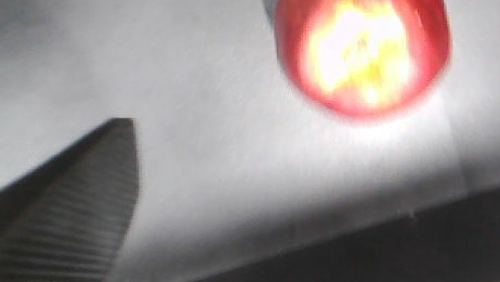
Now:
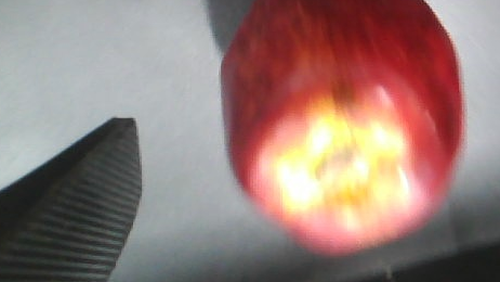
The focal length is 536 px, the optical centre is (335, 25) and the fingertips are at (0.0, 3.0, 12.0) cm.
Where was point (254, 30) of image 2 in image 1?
out of view
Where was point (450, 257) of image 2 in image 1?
[462, 199]
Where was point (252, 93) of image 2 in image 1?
[299, 6]
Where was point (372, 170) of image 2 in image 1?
[381, 52]
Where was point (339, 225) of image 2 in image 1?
[361, 99]
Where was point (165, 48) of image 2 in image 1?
[229, 21]
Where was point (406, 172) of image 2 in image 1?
[404, 53]
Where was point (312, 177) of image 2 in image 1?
[340, 58]
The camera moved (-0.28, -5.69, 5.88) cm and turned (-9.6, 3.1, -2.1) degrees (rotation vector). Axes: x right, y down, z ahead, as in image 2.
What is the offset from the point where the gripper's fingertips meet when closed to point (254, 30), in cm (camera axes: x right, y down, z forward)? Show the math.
Same point in image 1: out of view, so can't triangulate
Depth by eye ≈ 15.1 cm
Right of the camera = (x - centre x) · depth / focal length = (254 - 335) · 15.1 / 536 = -2.3 cm
Down from the camera = (y - centre y) · depth / focal length = (30 - 25) · 15.1 / 536 = 0.1 cm
Offset = (right, down, depth) - fingertips = (-2.3, 0.1, 15.1) - (0.0, 3.0, 12.0) = (-2.3, -2.9, 3.1) cm
If I closed now, would that point be between the fingertips? no
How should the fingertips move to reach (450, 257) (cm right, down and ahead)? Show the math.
Same point in image 1: (462, 199)
Lens distortion: small
Corrected for the turn = (462, 199) rotated by (9.6, -3.1, 2.1) degrees = (423, 106)
Disparity in y = 106 - 257 = -151 px
Pixels from centre = 106 - 25 = 81 px
Depth = (focal length · move down - pixels from centre · move ahead) / disparity = (536 · (-5.69) - 81 · 5.88) / (-151) = (-3049.84 - 476.28) / (-151) = -3526.12 / (-151) = 23.4 cm
Right of the camera ≈ 4.9 cm
Down from the camera ≈ 10.0 cm
Offset = (right, down, depth) - fingertips = (4.9, 10.0, 23.4) - (0.0, 3.0, 12.0) = (4.9, 7.0, 11.4) cm
If I closed now, would that point be between the fingertips? no
